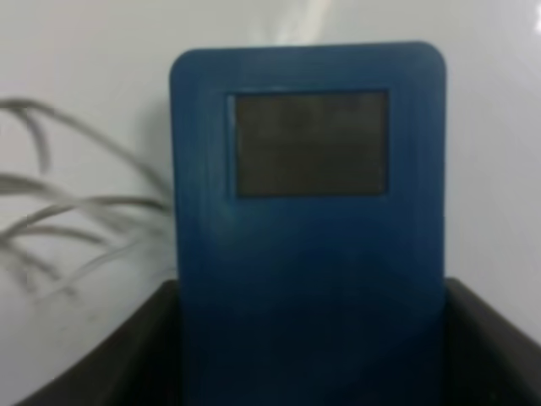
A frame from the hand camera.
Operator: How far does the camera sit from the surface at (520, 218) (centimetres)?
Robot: Looks like 15.2 cm.
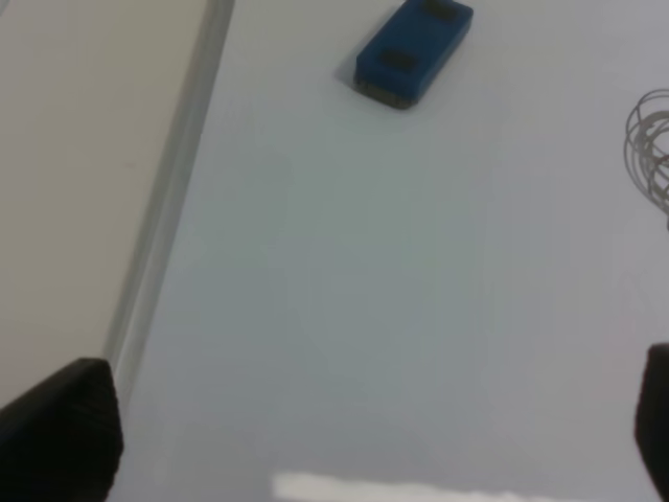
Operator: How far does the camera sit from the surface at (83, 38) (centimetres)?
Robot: Looks like 50.3 cm.
